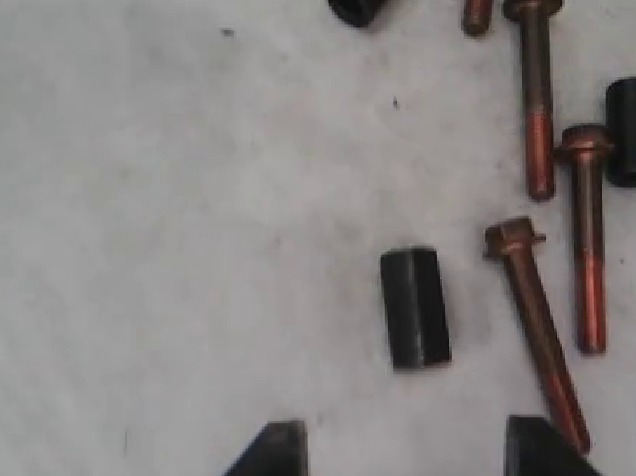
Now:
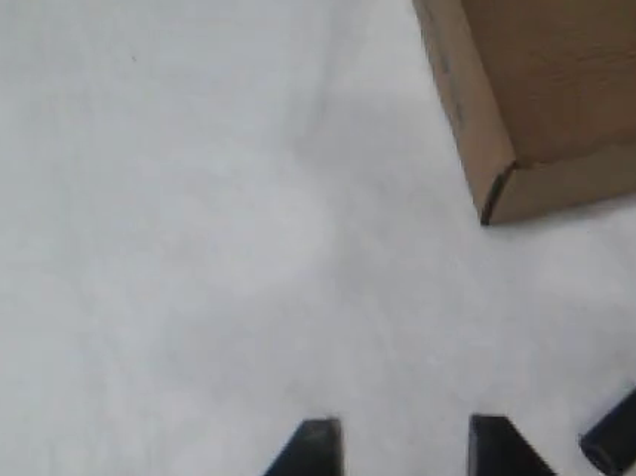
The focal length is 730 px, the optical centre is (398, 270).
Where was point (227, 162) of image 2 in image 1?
out of view
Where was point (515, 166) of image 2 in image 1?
out of view
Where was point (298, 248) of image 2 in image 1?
out of view
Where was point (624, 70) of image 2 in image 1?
out of view
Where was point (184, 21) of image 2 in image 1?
out of view
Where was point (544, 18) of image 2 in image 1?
out of view
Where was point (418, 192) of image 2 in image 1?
out of view
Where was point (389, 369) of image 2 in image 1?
out of view
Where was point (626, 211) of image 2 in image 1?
out of view
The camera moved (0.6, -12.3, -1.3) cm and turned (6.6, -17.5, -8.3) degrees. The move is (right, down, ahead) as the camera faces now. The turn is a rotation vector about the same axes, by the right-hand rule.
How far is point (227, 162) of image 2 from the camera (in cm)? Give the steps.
Match in image 1: out of view, so can't triangulate
Depth by eye ≈ 29.3 cm
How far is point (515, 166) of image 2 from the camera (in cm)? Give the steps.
Match in image 1: out of view, so can't triangulate
Depth by eye ≈ 24.6 cm
